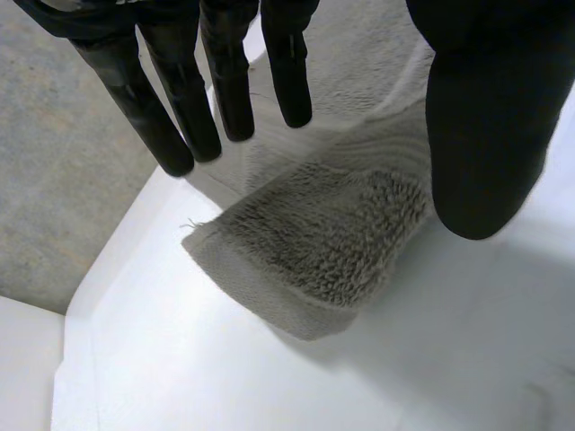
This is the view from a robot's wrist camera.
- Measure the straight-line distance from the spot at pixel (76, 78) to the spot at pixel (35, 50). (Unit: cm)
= 5.3
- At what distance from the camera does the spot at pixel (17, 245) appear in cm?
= 52.4
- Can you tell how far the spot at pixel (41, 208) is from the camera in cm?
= 52.5
